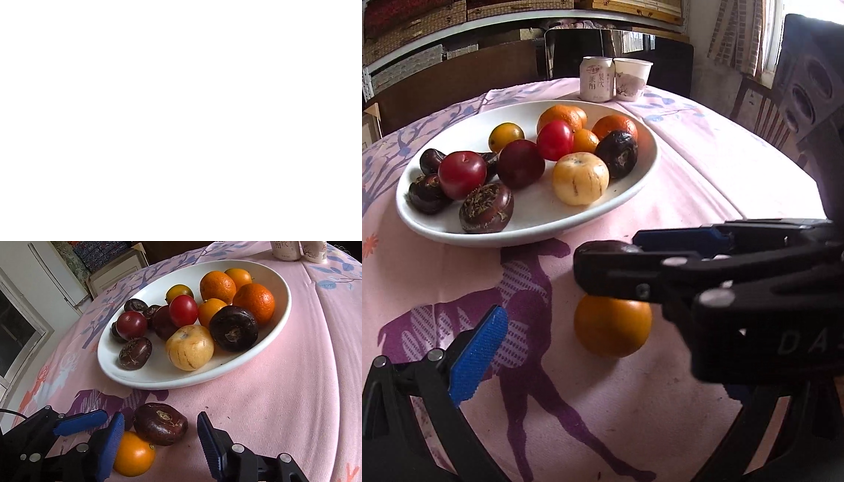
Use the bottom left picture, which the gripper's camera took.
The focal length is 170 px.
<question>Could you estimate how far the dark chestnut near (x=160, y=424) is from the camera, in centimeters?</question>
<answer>Approximately 11.5 centimeters.</answer>
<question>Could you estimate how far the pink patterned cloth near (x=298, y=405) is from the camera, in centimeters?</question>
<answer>Approximately 9.3 centimeters.</answer>
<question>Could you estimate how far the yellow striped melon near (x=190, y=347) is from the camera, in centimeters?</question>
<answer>Approximately 13.0 centimeters.</answer>
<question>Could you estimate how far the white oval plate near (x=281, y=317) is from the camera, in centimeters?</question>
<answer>Approximately 10.4 centimeters.</answer>
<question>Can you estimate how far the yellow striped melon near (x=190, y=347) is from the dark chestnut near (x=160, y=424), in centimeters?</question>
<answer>Just about 6.2 centimeters.</answer>
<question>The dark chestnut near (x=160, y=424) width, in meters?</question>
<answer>I'd put it at 0.041 meters.</answer>
